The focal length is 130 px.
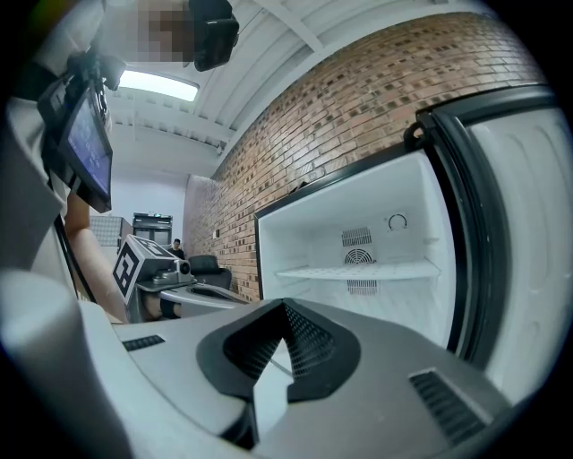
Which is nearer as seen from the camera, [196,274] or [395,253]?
[395,253]

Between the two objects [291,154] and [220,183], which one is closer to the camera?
[291,154]

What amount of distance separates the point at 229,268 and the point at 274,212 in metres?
1.244

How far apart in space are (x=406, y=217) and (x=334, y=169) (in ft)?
1.316

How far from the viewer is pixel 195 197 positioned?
3049 millimetres

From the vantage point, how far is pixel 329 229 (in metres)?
0.434

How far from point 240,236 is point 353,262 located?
1.018m

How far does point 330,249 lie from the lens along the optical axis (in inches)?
16.92

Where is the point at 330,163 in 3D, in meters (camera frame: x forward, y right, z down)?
(0.595, 0.216, -0.307)

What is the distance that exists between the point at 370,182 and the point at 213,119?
2121mm

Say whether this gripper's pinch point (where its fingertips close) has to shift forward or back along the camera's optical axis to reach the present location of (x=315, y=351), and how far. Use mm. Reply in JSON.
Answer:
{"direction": "back", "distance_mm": 48}

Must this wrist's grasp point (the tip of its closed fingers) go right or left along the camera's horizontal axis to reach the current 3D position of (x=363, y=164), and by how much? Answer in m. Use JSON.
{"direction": "right", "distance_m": 0.126}

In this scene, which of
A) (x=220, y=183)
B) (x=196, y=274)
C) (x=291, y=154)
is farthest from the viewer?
(x=220, y=183)

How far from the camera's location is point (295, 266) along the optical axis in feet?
1.406

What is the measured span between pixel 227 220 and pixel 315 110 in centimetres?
126.6

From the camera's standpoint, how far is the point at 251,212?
1.066m

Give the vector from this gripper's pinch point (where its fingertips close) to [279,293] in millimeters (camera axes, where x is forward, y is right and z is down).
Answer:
(261, -11, 139)

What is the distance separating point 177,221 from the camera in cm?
463.8

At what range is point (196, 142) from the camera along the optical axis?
165.4cm

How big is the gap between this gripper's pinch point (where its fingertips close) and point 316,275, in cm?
19.2

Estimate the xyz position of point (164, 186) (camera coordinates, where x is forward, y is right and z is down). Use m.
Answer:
(4.189, -4.883, -1.661)

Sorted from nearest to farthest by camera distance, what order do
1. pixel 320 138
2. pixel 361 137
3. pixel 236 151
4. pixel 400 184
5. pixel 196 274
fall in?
pixel 400 184 → pixel 361 137 → pixel 320 138 → pixel 196 274 → pixel 236 151

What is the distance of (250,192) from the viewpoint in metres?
1.091

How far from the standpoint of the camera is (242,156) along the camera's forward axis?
1.264 metres

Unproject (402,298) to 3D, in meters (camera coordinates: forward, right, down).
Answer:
(0.260, 0.302, 0.183)

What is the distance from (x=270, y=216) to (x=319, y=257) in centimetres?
23.2
